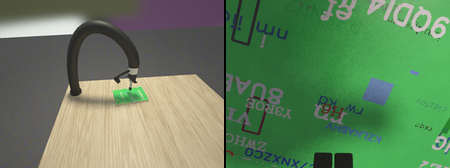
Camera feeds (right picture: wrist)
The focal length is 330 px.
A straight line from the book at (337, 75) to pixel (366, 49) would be two centimetres long.
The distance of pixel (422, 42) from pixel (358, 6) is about four centimetres.
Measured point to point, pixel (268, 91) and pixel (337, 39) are four centimetres apart.
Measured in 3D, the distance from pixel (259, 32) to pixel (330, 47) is three centimetres.
